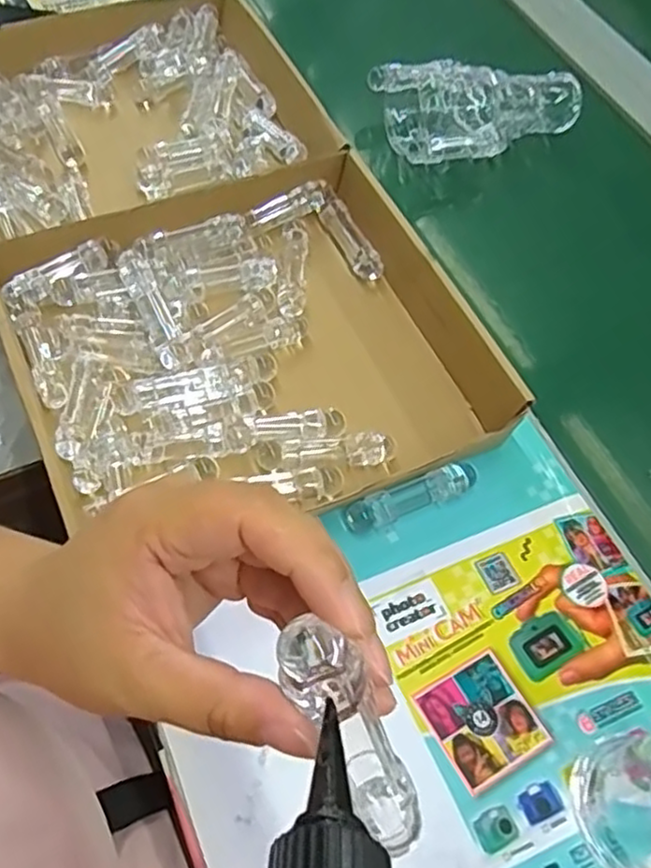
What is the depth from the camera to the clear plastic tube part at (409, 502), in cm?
47.0
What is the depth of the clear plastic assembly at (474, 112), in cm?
65.4
